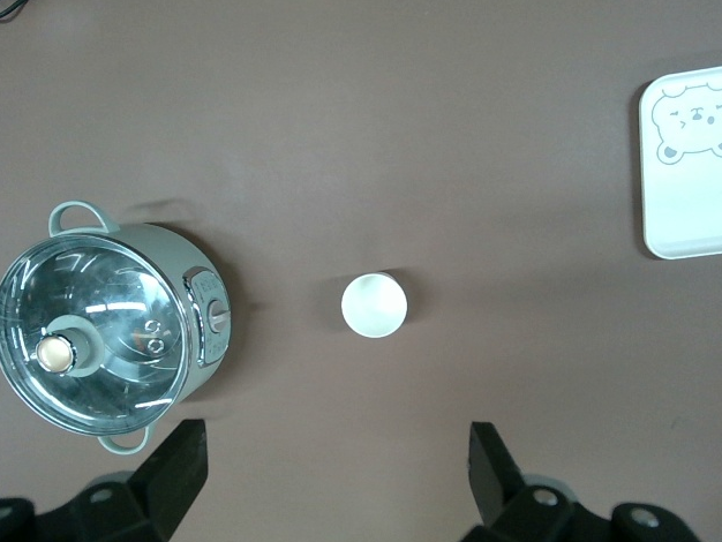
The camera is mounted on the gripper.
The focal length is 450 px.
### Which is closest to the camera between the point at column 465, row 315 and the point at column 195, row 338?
point at column 195, row 338

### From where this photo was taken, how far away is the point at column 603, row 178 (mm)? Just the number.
559

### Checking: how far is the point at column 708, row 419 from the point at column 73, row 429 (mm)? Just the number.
813

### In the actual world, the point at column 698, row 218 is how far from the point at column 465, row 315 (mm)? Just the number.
313

